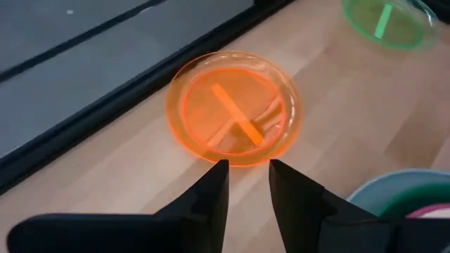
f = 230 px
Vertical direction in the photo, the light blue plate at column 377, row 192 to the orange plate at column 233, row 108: up.
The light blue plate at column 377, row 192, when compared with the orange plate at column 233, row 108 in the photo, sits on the right.
